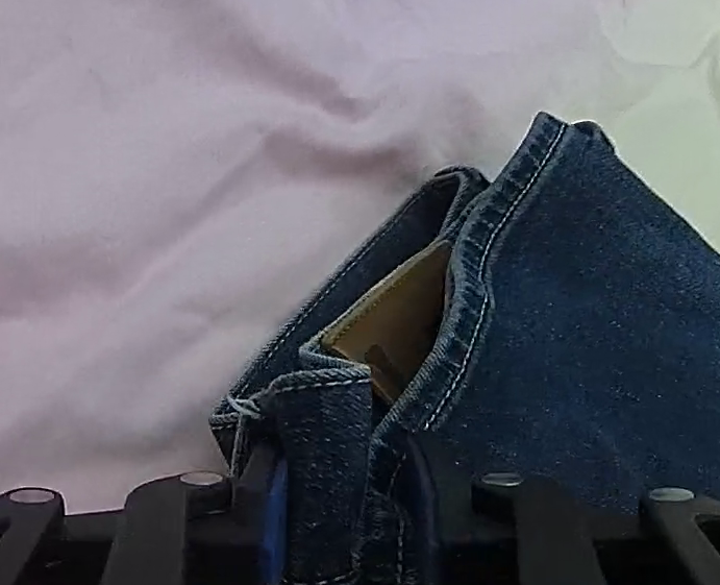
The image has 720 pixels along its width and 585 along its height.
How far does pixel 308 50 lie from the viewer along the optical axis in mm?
249

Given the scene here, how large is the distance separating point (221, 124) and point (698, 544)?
0.18m

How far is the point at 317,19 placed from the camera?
25.6 cm

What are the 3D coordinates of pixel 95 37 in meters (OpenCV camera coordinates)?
(-0.077, -0.073, 0.207)

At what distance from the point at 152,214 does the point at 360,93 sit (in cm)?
9.0

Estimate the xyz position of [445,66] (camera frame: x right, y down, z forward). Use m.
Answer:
(0.033, -0.087, 0.288)

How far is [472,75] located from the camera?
11.56 inches

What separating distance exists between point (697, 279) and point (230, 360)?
153 millimetres

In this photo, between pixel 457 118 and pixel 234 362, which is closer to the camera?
pixel 234 362

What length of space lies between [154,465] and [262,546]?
0.10 m

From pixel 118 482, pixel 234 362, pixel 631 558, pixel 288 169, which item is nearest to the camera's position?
pixel 631 558

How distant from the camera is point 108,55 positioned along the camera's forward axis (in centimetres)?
20.8

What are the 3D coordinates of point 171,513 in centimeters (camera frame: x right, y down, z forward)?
(-2.3, 2.7, 9.0)

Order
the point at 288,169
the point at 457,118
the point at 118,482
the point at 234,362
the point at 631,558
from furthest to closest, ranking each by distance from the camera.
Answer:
the point at 457,118 → the point at 288,169 → the point at 234,362 → the point at 118,482 → the point at 631,558

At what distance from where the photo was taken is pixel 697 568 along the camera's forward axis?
7.5 cm

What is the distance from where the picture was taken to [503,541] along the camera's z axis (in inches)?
3.65

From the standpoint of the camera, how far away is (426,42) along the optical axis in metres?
0.29

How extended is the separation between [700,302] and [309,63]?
0.498ft

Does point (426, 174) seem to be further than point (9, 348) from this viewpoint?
Yes

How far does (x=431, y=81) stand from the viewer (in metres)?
0.28

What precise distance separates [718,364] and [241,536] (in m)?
0.19

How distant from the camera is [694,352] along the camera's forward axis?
22.9cm

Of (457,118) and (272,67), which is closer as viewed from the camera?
(272,67)
